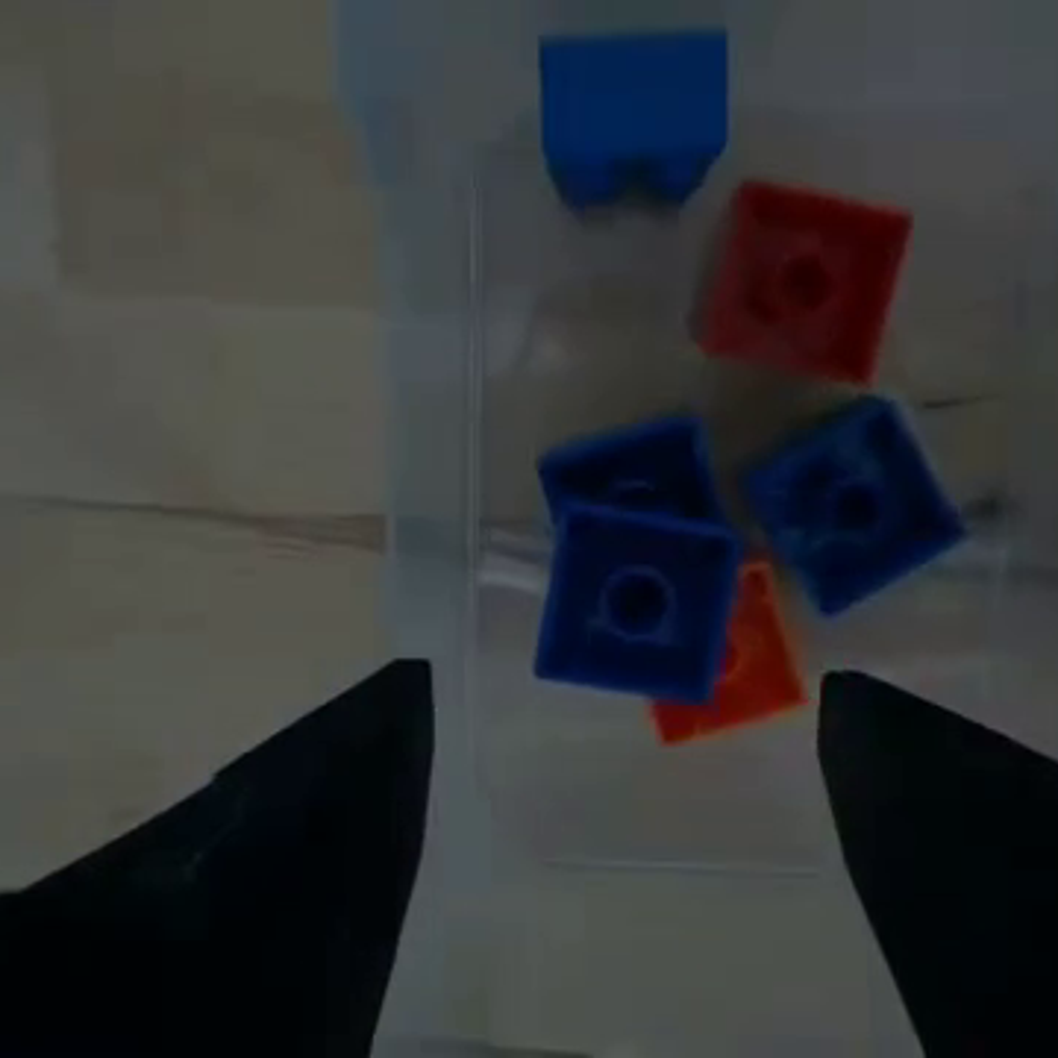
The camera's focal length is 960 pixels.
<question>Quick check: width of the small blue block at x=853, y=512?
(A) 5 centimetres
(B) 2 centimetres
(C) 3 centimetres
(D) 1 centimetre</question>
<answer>C</answer>
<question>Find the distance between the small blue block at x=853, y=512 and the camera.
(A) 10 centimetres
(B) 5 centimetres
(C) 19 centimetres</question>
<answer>C</answer>
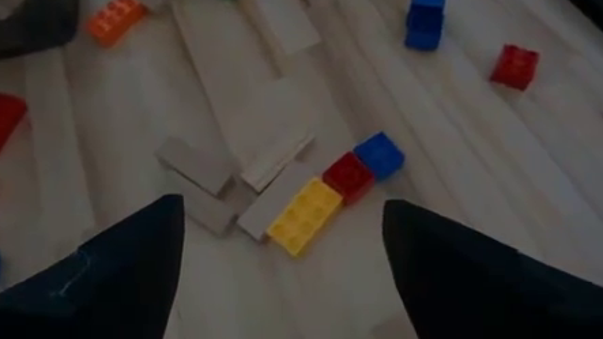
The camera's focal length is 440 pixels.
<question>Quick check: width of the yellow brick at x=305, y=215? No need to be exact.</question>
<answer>3 centimetres</answer>
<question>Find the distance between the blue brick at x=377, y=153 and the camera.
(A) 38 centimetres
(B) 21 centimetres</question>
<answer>A</answer>
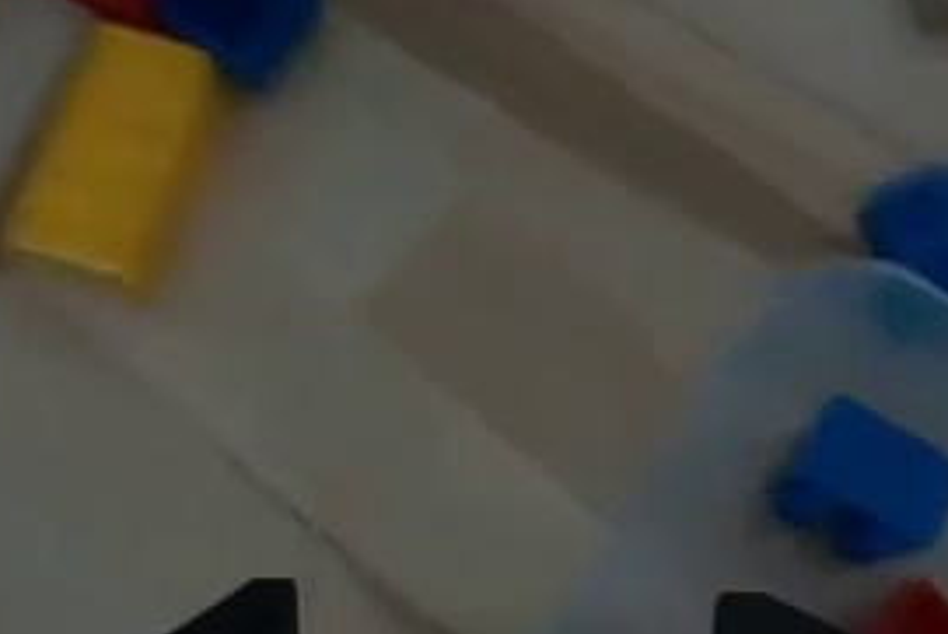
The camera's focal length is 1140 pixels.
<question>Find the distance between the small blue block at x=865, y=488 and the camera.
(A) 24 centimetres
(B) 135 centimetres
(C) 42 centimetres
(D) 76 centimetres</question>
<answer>A</answer>
